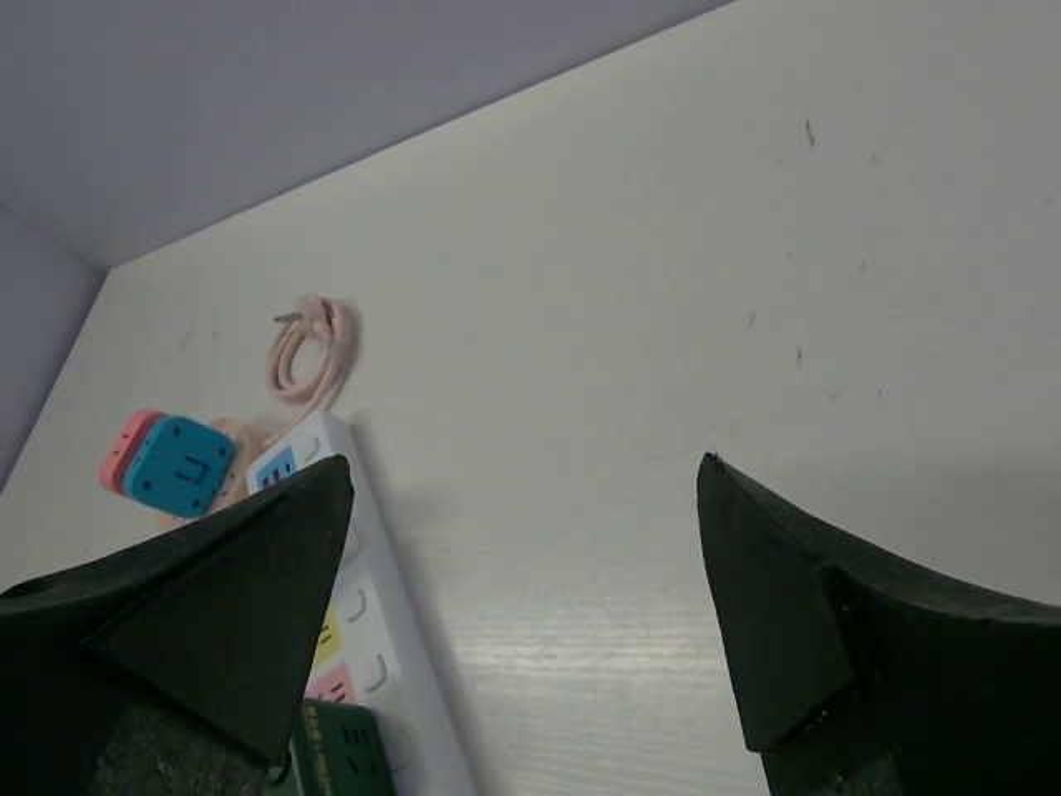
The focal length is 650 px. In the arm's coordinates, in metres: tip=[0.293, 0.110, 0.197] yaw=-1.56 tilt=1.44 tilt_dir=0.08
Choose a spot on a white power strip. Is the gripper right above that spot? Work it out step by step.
White power strip: pixel (370, 662)
Going straight down, the gripper lands at: (742, 630)
Offset right in the picture ≈ -0.185 m
Offset up in the picture ≈ -0.004 m
Picture right, in the arm's axes = (cos(yaw), sin(yaw)) = (cos(-1.56), sin(-1.56)) = (0.011, -1.000)
Picture up, in the arm's axes = (-sin(yaw), cos(yaw)) = (1.000, 0.011)
Move = offset right * picture right + offset up * picture up = -0.185 * (0.011, -1.000) + (-0.004) * (1.000, 0.011) = (-0.006, 0.185) m
Goal = tip + move = (0.293, 0.110) + (-0.006, 0.185) = (0.287, 0.295) m
Distance to move = sqrt((-0.006)^2 + 0.185^2) = 0.185 m
Lined up (within 0.02 m)? 0.185 >= 0.02, so no
